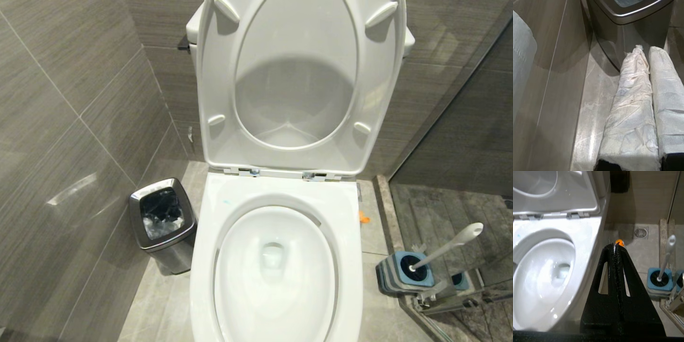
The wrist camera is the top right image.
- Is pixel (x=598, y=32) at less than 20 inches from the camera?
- No.
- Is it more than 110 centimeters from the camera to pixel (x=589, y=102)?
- No.
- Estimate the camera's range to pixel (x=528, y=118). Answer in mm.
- I'd say 422 millimeters.
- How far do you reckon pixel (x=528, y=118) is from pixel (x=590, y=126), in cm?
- Straight line: 31.0 centimeters.
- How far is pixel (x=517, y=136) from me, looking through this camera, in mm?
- 389 millimeters or so.
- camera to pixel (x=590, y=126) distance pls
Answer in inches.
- The depth is 28.0 inches.
